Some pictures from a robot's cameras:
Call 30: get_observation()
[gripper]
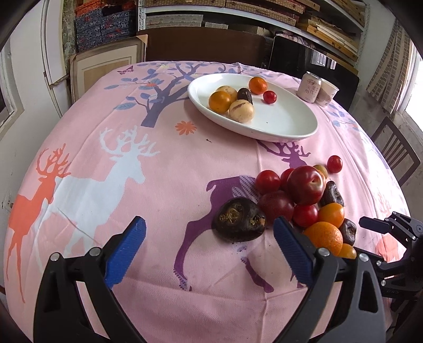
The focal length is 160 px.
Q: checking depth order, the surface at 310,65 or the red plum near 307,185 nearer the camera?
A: the red plum near 307,185
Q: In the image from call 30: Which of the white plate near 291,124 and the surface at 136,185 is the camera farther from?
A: the white plate near 291,124
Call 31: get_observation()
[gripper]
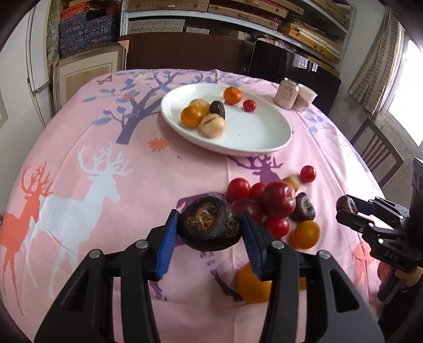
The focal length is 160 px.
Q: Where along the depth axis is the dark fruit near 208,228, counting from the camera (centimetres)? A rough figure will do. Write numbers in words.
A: ten centimetres
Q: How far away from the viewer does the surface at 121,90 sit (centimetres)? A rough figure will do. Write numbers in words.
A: thirty-five centimetres
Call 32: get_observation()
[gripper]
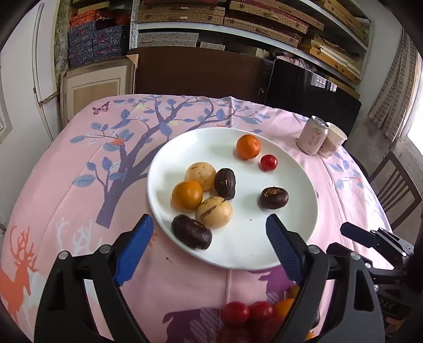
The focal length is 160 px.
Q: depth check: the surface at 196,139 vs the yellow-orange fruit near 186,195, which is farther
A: the surface at 196,139
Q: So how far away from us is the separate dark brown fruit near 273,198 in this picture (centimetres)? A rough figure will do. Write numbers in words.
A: twenty-one centimetres
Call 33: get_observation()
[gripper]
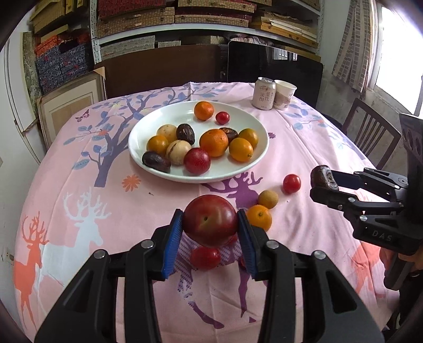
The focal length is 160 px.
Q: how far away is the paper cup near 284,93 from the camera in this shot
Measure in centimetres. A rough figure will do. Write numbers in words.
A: forty centimetres
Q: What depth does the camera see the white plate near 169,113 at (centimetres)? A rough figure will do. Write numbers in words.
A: thirty-five centimetres
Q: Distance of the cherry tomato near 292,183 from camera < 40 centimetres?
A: yes
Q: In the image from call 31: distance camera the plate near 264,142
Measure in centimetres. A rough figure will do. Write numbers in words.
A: twenty-eight centimetres
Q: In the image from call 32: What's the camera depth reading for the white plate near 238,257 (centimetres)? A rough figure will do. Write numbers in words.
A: sixteen centimetres
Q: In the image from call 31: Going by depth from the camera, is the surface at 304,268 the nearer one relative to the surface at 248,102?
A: yes
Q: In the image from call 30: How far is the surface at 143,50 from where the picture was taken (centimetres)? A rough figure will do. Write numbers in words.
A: seventy-seven centimetres
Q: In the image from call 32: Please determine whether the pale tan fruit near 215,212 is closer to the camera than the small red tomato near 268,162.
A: yes
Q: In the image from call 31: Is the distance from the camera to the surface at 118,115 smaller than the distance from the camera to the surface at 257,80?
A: yes
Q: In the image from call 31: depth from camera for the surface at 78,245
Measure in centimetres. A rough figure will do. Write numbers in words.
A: twelve centimetres
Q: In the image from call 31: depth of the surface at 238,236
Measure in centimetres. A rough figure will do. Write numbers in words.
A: eleven centimetres
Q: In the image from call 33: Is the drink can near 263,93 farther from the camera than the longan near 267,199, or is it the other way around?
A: the drink can
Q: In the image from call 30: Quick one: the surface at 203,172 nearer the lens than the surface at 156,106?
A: yes
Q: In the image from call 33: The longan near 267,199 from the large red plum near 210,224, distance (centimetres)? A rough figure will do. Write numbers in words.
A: twelve centimetres
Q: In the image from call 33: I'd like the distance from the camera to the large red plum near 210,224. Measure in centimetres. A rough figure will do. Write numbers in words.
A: ten centimetres
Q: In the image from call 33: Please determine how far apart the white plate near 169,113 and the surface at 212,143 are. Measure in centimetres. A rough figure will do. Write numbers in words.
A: seventeen centimetres
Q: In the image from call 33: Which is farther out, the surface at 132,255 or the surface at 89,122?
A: the surface at 89,122
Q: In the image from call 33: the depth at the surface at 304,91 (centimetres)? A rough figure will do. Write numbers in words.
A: one hundred fourteen centimetres
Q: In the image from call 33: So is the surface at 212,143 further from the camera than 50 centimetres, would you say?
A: no
